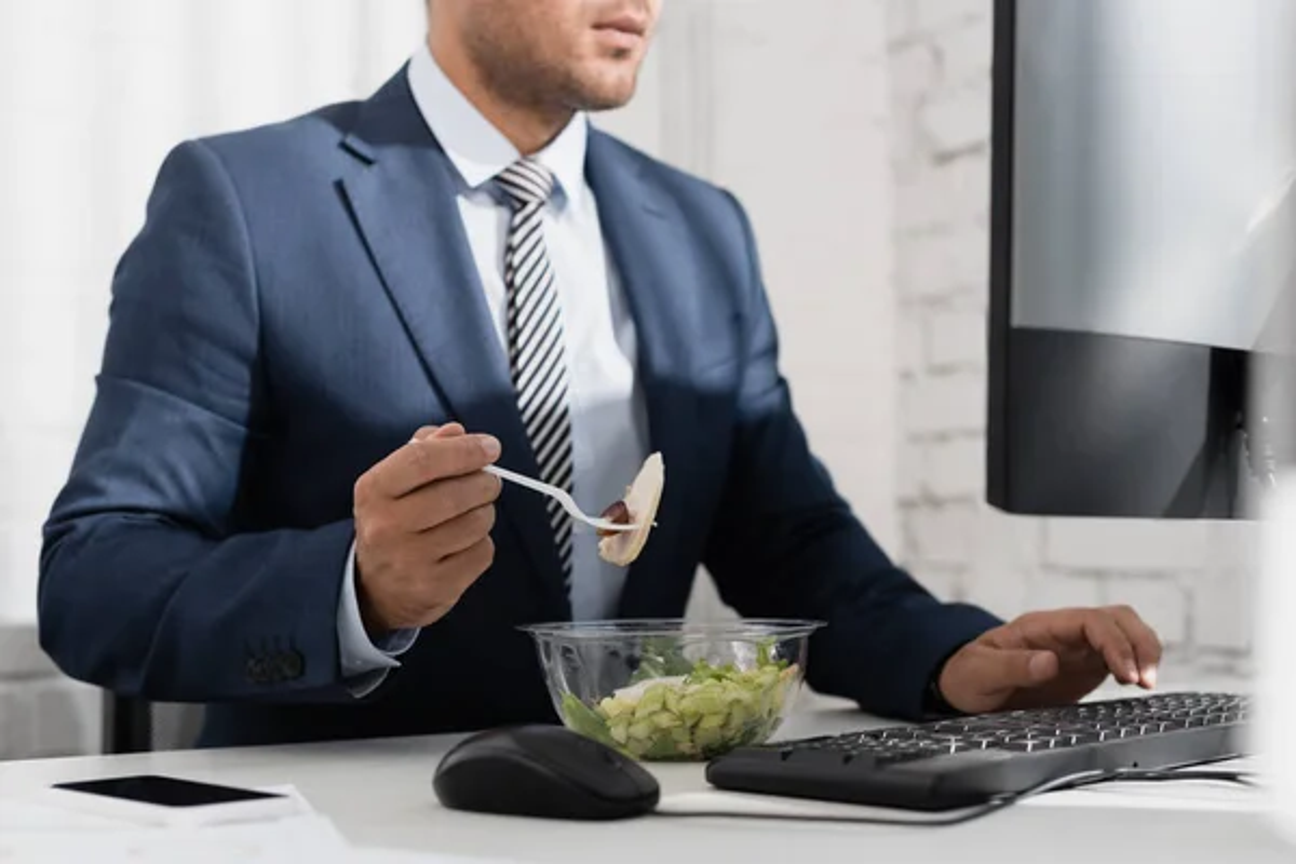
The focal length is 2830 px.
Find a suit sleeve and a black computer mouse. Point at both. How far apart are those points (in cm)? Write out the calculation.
Suit sleeve: pixel (182, 484), depth ≈ 198.6 cm
Black computer mouse: pixel (543, 776), depth ≈ 137.7 cm
Gap in the image plane ≈ 30.5 cm
Depth gap = 198.6 - 137.7 = 60.9 cm
Distance = sqrt(gap in the image plane^2 + depth gap^2) = sqrt(30.5^2 + 60.9^2) = 68.1 cm
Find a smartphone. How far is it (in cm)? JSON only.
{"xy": [169, 800], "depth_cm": 140.6}
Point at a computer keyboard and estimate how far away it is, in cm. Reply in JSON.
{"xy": [992, 750], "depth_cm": 144.9}
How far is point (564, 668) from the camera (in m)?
1.619
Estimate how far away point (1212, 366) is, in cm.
151.9
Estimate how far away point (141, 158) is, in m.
2.447
